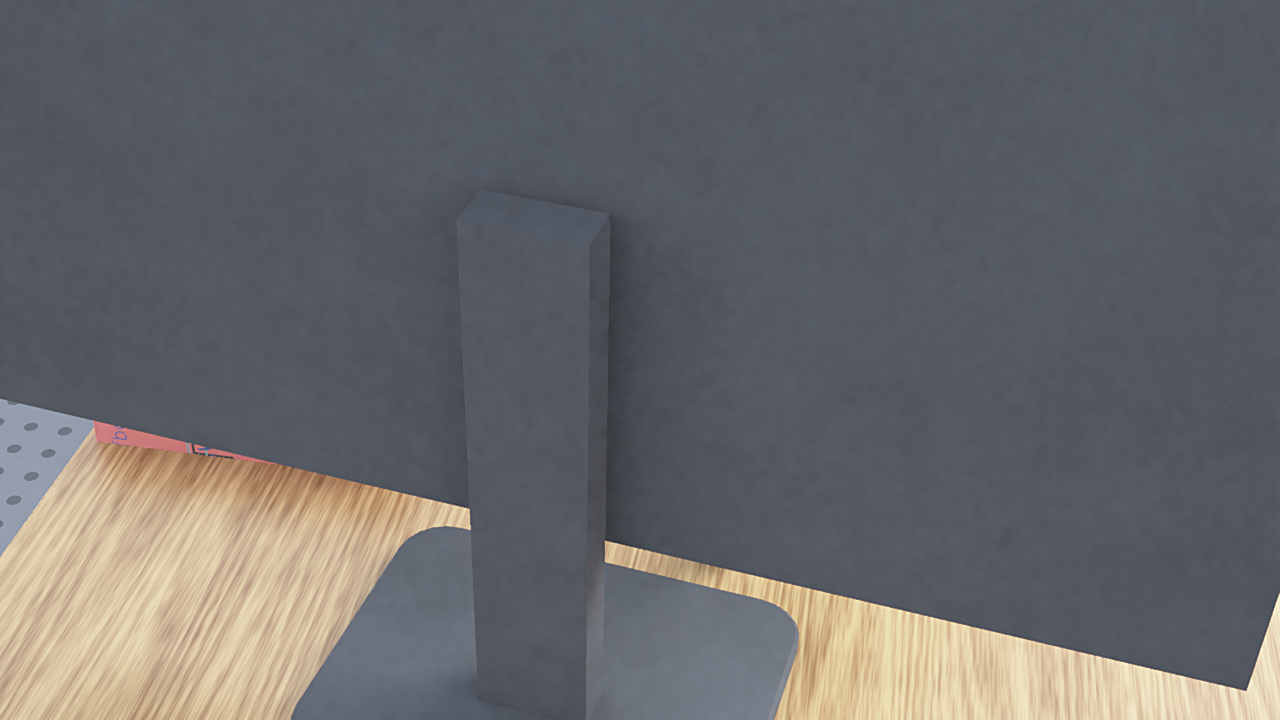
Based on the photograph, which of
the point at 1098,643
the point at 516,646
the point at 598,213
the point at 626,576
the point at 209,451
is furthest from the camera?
the point at 209,451

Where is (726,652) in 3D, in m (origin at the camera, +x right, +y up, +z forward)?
(0.043, -0.147, 0.842)

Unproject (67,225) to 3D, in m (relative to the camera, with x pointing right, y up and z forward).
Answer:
(-0.258, 0.061, 0.758)

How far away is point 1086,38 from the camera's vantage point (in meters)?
0.564

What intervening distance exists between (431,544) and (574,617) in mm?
166

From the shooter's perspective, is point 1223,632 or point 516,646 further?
point 516,646

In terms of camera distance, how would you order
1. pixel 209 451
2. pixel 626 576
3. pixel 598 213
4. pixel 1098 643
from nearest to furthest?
1. pixel 598 213
2. pixel 1098 643
3. pixel 626 576
4. pixel 209 451

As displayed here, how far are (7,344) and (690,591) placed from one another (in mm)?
362

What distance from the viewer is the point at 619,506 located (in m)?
0.749

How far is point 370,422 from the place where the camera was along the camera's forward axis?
2.519 feet

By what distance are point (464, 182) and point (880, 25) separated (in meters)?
0.185

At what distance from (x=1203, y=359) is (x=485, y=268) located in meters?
0.275

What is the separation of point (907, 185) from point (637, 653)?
12.74 inches

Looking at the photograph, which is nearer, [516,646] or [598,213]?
[598,213]

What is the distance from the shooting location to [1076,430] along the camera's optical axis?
2.139ft

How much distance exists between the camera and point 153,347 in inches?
30.87

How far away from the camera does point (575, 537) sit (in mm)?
731

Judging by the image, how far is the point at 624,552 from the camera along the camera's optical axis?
91.5 centimetres

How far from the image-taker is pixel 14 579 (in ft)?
2.909

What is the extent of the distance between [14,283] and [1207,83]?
538mm

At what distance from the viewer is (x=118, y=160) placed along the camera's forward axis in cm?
72.7

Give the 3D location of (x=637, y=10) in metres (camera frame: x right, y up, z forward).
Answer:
(-0.001, 0.127, 0.610)

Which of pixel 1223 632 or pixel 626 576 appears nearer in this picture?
pixel 1223 632
